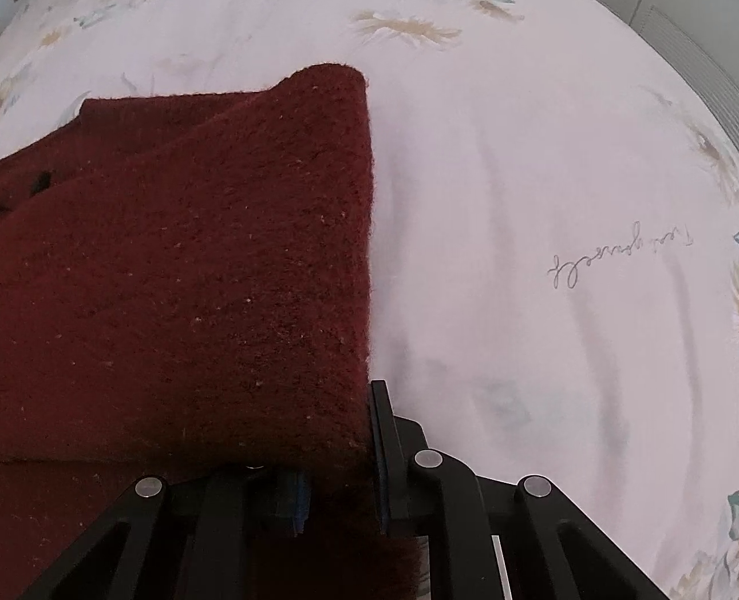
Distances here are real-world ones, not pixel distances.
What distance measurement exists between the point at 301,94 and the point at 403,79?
8.1 cm

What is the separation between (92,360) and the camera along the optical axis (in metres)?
0.101

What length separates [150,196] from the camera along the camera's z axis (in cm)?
12.7

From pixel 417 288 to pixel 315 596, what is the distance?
11.8cm

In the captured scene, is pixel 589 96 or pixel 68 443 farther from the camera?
pixel 589 96

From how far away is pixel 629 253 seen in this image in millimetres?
149

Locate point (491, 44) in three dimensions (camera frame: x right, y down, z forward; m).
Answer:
(0.098, -0.196, 0.209)

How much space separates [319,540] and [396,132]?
0.176 m

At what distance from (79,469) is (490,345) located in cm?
16.8

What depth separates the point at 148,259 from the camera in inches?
4.55

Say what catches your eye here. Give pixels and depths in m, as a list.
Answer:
- sweater (152, 280): 0.112 m
- white bedsheet (524, 193): 0.154 m

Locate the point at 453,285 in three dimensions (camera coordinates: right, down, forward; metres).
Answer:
(0.033, -0.006, 0.135)

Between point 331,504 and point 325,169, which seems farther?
point 325,169

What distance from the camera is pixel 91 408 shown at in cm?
9.5

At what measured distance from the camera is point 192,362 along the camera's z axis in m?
0.101

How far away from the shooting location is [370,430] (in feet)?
0.302

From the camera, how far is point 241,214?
118 mm

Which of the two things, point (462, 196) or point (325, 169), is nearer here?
point (325, 169)
